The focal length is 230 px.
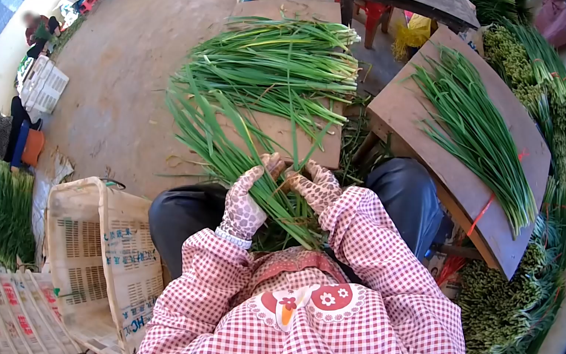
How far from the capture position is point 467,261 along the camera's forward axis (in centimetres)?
64.2

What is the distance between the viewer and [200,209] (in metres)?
0.430

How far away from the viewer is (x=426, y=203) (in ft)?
1.143

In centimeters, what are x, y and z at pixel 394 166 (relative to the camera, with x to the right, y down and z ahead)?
(20.9, -2.0, 39.1)

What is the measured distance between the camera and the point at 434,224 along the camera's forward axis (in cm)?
36.2

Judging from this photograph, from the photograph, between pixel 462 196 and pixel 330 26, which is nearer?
pixel 462 196

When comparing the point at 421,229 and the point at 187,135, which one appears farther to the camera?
the point at 187,135

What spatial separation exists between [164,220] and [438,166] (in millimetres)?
554

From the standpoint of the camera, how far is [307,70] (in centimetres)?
46.1

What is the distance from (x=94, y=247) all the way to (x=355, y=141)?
1.303m

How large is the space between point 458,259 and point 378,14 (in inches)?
40.33

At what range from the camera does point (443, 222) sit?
71.7 cm

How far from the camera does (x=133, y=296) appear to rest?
59.5 cm

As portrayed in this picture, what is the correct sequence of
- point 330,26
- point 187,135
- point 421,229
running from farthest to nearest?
point 330,26 → point 187,135 → point 421,229

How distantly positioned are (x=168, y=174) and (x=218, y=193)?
54.4 centimetres

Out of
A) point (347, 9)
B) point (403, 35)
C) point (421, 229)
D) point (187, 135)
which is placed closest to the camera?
point (421, 229)

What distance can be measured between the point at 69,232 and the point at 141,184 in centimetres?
45.6

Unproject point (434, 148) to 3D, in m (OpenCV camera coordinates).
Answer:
(0.317, -0.059, 0.395)

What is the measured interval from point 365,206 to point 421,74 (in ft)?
1.118

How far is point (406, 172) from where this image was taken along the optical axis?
0.366 metres

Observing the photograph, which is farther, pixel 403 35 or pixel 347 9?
pixel 403 35

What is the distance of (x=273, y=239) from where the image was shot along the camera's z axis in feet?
2.429

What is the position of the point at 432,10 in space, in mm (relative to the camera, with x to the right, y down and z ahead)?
(514, -546, 475)
